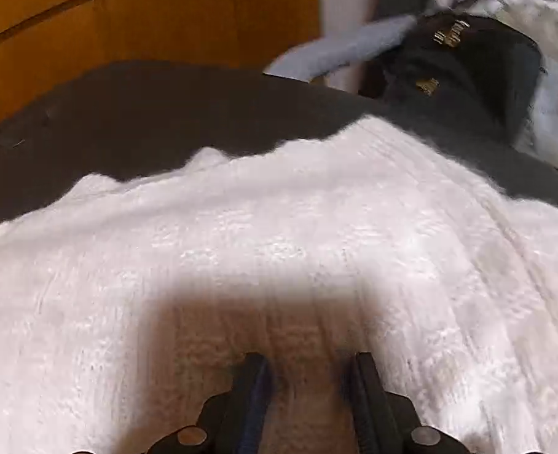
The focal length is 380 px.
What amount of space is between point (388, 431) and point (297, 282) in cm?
6.6

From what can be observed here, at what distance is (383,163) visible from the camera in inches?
6.79

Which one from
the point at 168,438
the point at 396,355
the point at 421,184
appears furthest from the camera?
the point at 421,184

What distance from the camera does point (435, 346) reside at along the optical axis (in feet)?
0.344

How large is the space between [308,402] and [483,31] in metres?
0.588

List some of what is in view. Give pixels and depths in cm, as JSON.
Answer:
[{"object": "black bag", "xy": [459, 80], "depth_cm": 50.3}, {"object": "sweater", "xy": [257, 265], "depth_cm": 13.8}]

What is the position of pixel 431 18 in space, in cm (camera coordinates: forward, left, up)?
(56.3, -25.9, 38.1)

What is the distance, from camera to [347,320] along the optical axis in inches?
4.64

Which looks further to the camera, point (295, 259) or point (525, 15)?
point (525, 15)

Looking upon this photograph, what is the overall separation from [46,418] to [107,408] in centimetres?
2.8

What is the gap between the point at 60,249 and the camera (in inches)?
6.57

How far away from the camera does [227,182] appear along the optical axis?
183 mm

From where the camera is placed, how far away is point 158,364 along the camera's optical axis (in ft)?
0.379

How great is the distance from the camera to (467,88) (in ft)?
1.612

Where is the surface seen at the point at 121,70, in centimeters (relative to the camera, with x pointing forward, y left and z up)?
(47.5, 22.6, 22.6)

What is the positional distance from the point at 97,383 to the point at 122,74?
45.3 cm

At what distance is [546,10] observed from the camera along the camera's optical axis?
436 millimetres

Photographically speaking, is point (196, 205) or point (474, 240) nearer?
point (474, 240)
